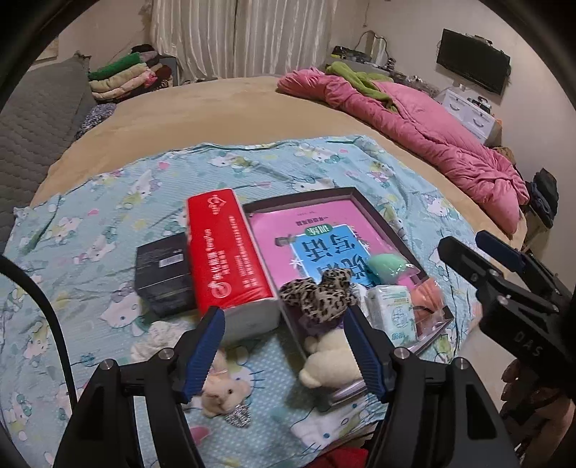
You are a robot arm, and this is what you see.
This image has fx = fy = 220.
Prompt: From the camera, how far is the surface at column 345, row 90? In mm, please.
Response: Depth: 773mm.

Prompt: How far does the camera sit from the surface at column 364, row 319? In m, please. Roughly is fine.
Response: Roughly 0.10m.

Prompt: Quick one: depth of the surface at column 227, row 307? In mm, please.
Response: I'd say 182mm.

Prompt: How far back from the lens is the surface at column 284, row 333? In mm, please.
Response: Around 256mm.

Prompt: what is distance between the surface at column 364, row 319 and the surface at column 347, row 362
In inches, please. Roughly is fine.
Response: Around 4in, point to point.

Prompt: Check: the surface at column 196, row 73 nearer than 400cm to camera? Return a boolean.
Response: True

